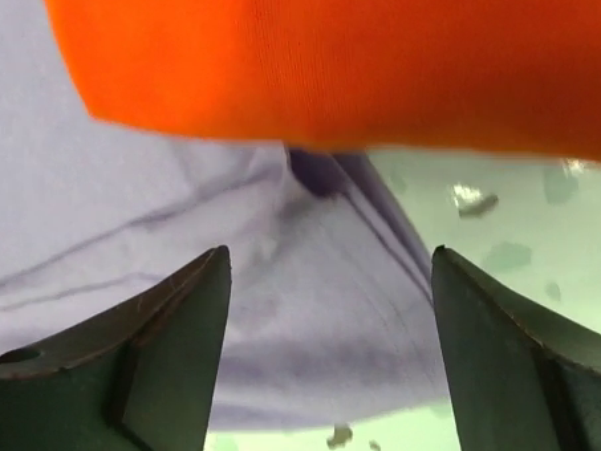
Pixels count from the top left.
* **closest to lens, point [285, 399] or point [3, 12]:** Point [3, 12]
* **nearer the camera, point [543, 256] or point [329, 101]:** Point [329, 101]
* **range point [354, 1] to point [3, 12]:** 181 mm
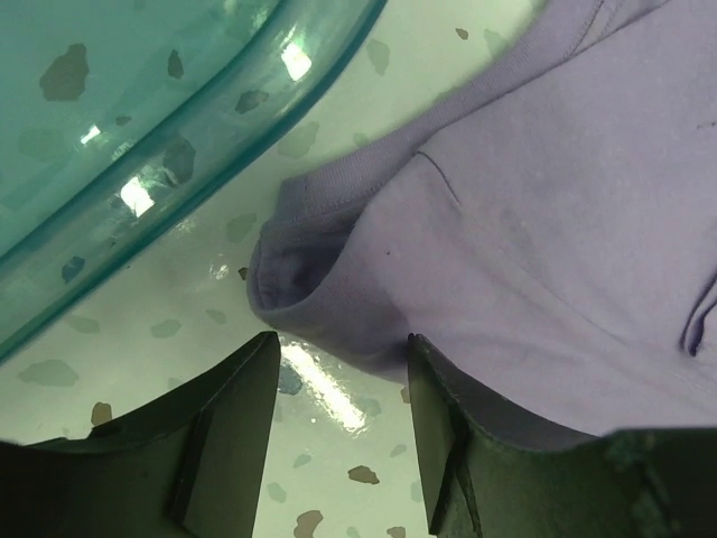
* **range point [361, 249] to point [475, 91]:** 71 mm
